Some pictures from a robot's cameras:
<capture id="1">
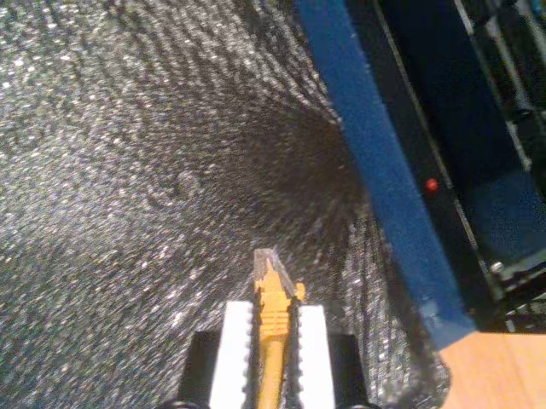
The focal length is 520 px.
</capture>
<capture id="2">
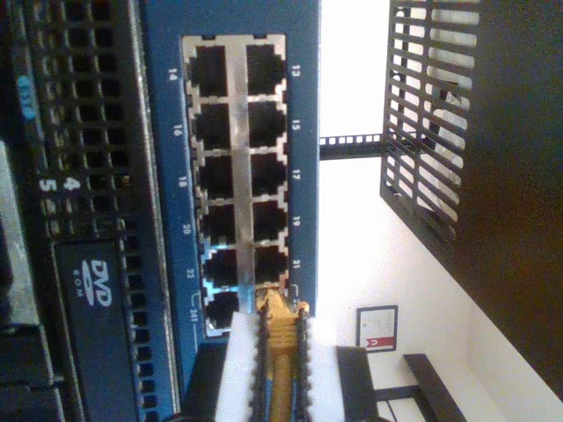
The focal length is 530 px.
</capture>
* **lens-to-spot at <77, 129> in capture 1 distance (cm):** 37.6
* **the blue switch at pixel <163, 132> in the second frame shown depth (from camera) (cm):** 13.9
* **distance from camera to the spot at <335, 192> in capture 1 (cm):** 43.8
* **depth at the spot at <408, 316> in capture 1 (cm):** 42.9
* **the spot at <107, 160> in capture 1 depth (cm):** 37.9
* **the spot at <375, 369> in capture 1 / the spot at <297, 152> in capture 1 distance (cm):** 18.4
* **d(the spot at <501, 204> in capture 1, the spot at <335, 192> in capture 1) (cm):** 13.4
